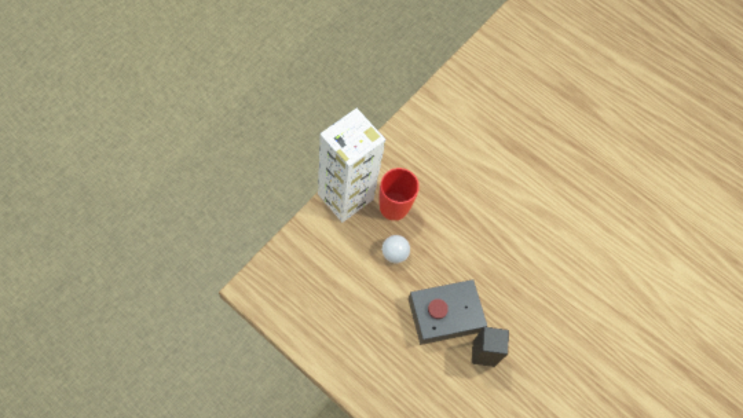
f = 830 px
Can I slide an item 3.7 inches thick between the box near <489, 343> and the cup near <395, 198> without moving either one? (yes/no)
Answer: yes
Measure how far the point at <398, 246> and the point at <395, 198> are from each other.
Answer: 3.6 inches
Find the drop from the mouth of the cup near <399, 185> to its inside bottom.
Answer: 2.9 inches
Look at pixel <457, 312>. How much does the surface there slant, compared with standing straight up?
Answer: 89 degrees
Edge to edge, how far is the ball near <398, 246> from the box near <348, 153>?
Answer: 2.5 inches
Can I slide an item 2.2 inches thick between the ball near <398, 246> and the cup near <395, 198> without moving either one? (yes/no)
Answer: no
